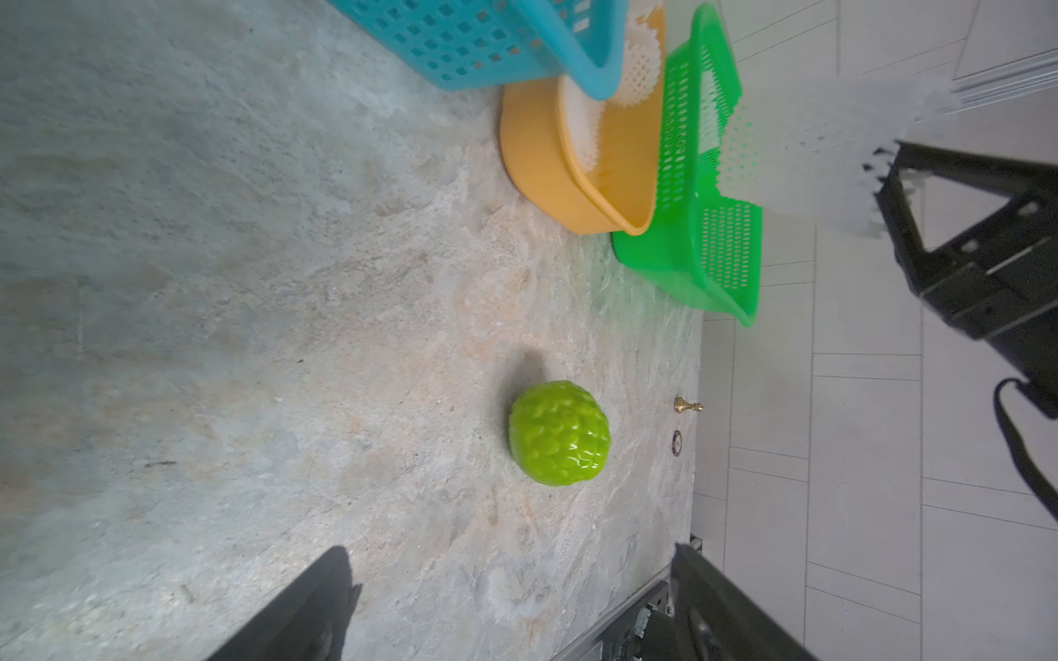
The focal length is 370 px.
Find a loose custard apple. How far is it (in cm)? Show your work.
Position in the image: (559, 434)
Edge pixels: (509, 442), (608, 425)
Span in the image = sqrt((608 - 509)^2 + (442 - 425)^2) = 100 px
Real span ≈ 7.1 cm
Distance = focal length * real span / span in the image = 370 * 7.1 / 100 = 26.3 cm
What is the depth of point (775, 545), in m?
0.640
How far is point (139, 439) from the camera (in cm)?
13.5
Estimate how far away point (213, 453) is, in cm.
15.1
